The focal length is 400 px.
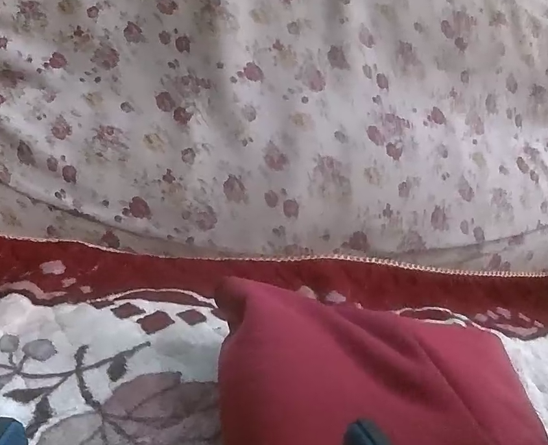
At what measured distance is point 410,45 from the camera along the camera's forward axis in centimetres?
49.5

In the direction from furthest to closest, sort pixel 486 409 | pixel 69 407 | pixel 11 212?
pixel 11 212 → pixel 69 407 → pixel 486 409

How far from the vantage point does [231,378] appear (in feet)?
0.649

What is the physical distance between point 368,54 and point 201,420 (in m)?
0.469

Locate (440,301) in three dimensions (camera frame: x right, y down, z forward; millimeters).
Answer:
(198, 82, 435)

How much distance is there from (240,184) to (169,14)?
9.41 inches

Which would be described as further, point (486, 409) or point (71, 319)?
point (71, 319)

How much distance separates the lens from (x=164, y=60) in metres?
0.453

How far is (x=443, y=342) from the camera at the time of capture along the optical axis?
230 millimetres

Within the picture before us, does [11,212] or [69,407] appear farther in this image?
[11,212]

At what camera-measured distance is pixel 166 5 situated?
17.53 inches

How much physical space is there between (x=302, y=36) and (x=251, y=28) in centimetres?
6.3

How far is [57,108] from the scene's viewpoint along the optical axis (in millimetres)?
440

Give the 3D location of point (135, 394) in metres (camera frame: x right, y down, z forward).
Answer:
(-0.091, 0.114, 0.238)

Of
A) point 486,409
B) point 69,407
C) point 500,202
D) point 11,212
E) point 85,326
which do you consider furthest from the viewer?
point 500,202

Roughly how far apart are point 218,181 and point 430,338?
0.967 feet

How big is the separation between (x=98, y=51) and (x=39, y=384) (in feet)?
1.344

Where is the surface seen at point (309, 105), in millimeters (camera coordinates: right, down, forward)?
(46, -142, 470)

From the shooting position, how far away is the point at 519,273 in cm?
51.5

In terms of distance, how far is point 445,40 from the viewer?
498mm

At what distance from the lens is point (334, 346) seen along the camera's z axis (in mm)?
224

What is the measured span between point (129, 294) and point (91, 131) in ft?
0.705

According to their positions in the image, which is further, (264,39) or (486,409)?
(264,39)
